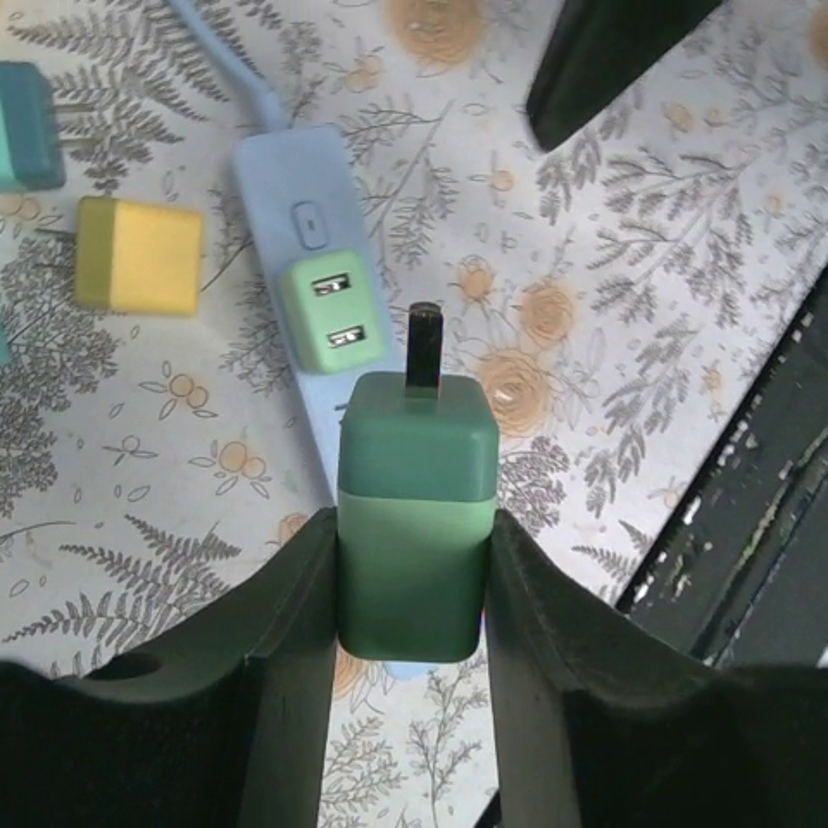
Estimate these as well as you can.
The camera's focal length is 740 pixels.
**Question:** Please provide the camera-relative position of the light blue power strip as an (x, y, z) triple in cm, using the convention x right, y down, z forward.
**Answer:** -5.0, -8.5, 28.9

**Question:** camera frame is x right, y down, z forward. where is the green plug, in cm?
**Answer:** -0.1, 1.3, 12.2

